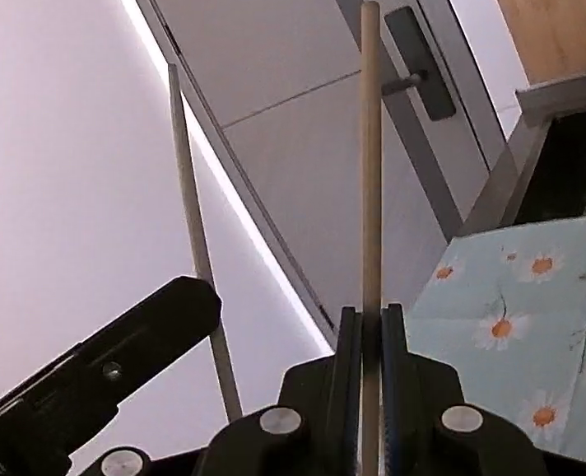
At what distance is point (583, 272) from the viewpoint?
0.48 meters

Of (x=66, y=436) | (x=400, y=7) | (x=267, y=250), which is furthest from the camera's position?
(x=267, y=250)

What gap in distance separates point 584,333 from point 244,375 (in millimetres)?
1457

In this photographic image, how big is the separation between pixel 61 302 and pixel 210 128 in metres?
0.72

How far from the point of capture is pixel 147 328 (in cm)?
13.6

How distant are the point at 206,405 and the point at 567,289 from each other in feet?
4.51

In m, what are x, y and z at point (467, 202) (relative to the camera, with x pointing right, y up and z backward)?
(0.445, 0.090, -1.243)

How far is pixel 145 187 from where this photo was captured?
152.6 cm

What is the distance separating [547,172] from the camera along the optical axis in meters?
0.78

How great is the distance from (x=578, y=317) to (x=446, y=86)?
0.79m

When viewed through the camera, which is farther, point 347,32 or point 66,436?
point 347,32

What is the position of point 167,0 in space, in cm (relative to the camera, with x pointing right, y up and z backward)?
(-40.7, 71.4, -140.3)

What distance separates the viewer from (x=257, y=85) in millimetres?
1415

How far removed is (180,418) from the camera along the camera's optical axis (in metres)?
1.54

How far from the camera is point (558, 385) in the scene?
1.246ft

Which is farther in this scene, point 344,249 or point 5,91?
point 344,249

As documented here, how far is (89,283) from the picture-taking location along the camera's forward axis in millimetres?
1381

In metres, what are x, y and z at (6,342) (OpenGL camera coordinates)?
(-0.782, -0.289, -1.190)

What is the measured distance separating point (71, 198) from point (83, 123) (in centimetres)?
22.3

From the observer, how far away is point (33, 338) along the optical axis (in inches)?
48.97

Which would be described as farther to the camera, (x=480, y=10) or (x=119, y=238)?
(x=119, y=238)

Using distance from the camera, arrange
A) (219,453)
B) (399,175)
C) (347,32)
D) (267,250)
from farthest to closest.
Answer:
(267,250) > (399,175) > (347,32) > (219,453)

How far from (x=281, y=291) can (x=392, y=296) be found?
0.45 metres
